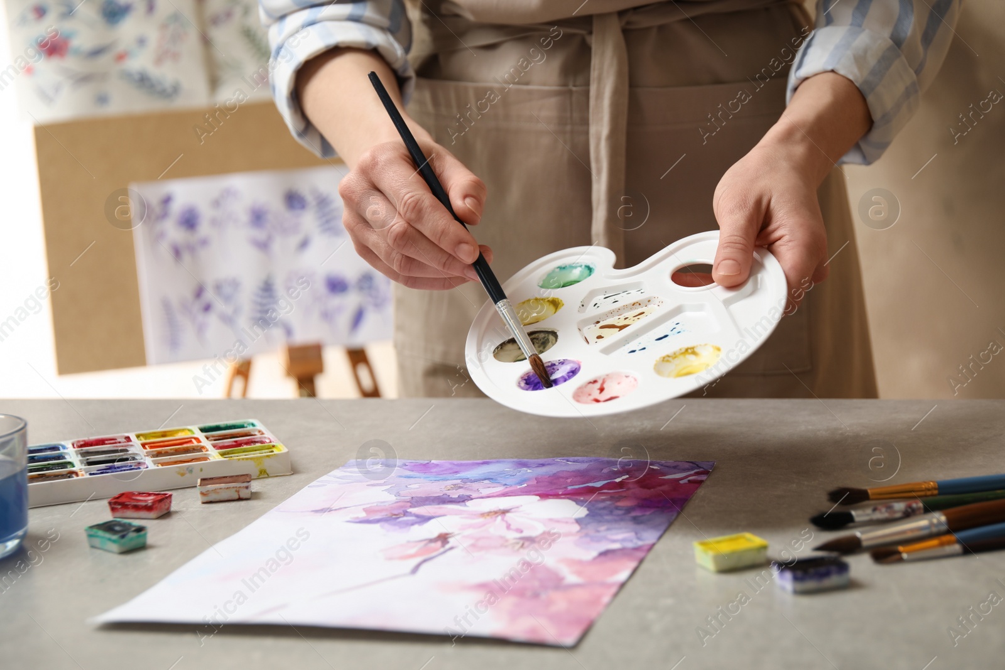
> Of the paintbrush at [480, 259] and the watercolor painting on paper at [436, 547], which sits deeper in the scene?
paintbrush
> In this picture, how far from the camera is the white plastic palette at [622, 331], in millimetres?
848
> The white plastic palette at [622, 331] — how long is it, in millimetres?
203
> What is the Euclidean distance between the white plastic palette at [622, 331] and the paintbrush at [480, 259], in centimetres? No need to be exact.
12
